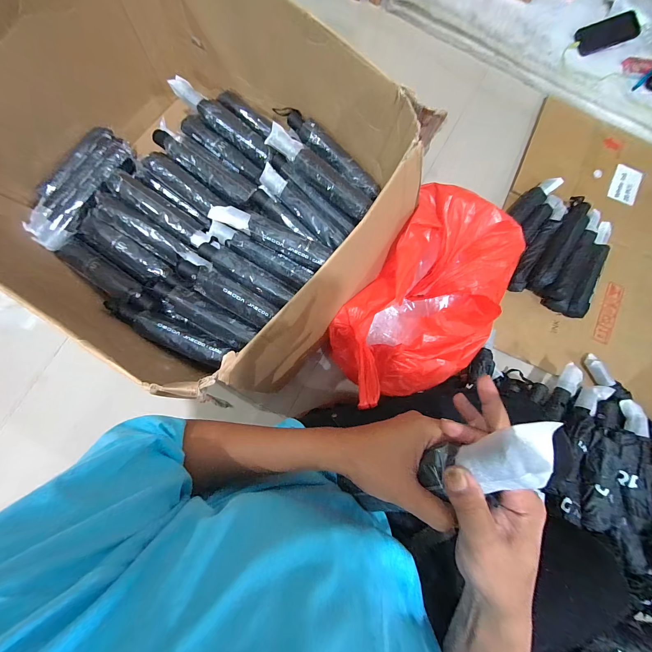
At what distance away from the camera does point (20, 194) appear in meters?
0.620

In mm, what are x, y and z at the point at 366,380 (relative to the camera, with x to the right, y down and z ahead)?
(71, 94, 485)

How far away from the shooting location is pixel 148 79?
68.8 cm

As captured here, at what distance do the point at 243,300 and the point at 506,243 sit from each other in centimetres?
54.4

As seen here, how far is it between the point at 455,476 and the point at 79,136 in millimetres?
980

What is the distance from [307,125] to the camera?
631mm

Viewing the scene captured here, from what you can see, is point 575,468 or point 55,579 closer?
point 55,579

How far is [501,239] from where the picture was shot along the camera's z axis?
0.569 metres

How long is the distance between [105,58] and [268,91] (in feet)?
1.134

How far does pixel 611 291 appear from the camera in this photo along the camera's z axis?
81.0 centimetres

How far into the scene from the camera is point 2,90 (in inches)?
19.97

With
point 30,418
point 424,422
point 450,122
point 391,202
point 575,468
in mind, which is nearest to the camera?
point 424,422

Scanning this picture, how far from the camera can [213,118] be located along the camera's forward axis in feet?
2.139

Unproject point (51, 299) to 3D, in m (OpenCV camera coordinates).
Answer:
(-0.491, -0.047, 0.498)

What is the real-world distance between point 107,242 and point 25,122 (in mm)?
266

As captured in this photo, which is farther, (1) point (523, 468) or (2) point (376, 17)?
(2) point (376, 17)

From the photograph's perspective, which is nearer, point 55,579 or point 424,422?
point 55,579

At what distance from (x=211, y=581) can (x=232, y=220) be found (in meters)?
0.570

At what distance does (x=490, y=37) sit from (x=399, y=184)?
80.7 centimetres

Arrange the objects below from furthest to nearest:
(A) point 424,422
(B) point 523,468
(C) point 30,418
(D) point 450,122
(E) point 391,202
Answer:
(D) point 450,122
(C) point 30,418
(E) point 391,202
(A) point 424,422
(B) point 523,468

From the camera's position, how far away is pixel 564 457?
1.964 feet

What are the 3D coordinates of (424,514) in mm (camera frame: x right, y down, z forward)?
(84, 161, 238)

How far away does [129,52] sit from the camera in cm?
62.3
